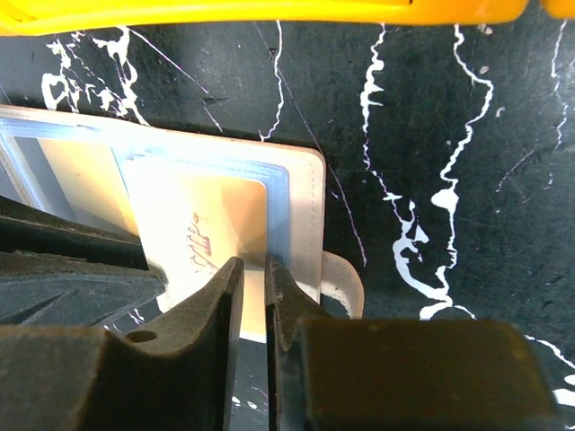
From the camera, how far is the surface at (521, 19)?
8.3 centimeters
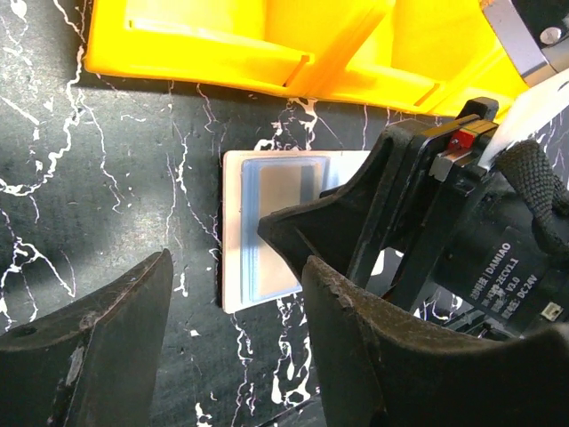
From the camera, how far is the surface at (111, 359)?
7.9 centimeters
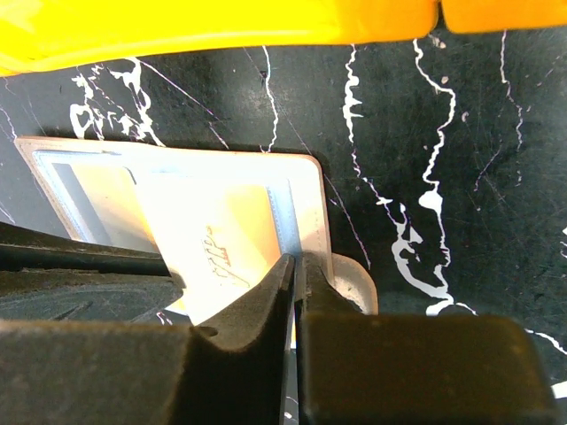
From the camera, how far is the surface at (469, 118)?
9.6 centimeters
